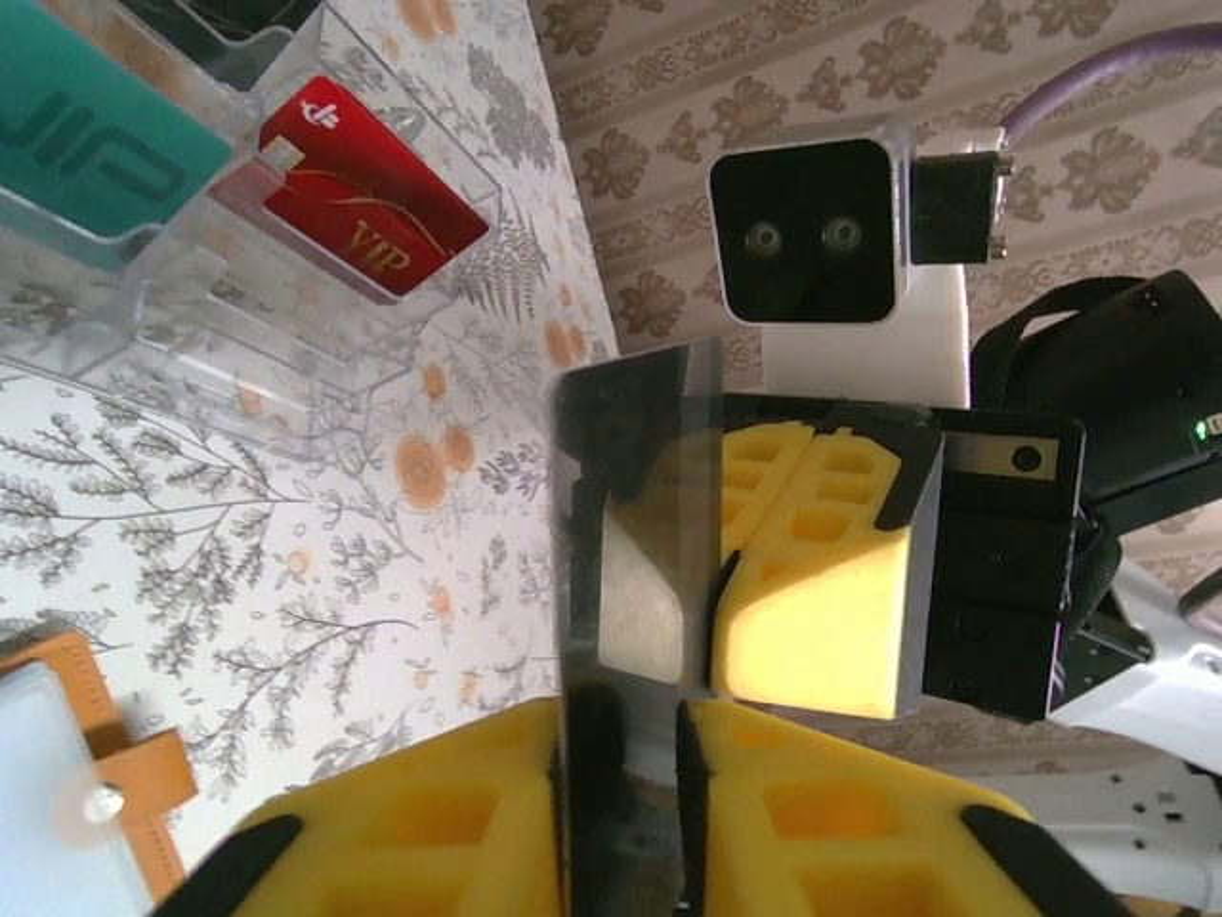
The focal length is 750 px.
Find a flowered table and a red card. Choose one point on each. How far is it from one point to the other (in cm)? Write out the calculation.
Flowered table: at (382, 553), depth ≈ 34.4 cm
Red card: at (373, 191), depth ≈ 25.6 cm
Offset in the image plane ≈ 13.8 cm
Depth offset = 34.4 - 25.6 = 8.8 cm
Distance = sqrt(offset in the image plane^2 + depth offset^2) = sqrt(13.8^2 + 8.8^2) = 16.4 cm
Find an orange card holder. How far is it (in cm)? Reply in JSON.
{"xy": [125, 765], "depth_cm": 20.4}
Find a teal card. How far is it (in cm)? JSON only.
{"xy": [77, 134], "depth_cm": 18.8}
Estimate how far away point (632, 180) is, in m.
0.73
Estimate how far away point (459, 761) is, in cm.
7.2
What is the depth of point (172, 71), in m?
0.20
